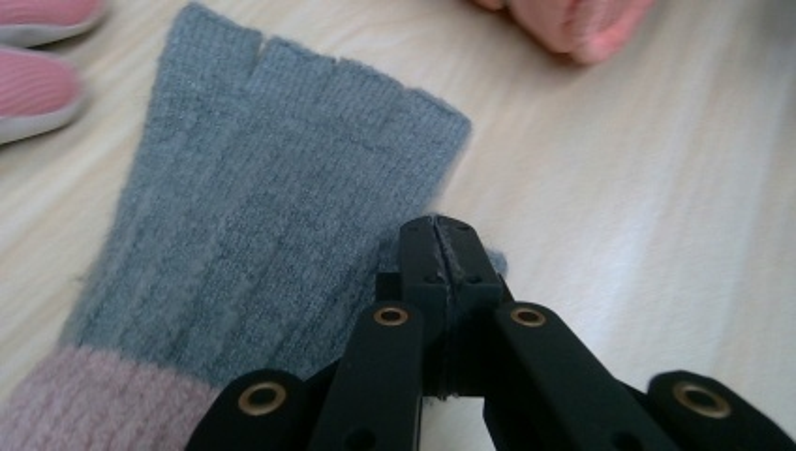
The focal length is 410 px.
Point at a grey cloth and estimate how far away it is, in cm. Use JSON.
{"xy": [297, 153], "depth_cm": 10.9}
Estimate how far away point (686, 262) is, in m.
0.13
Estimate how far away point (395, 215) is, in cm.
10.5
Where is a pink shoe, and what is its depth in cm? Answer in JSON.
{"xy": [40, 83], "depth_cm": 11.2}
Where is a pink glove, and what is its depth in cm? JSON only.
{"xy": [584, 29], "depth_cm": 12.5}
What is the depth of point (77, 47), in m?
0.13
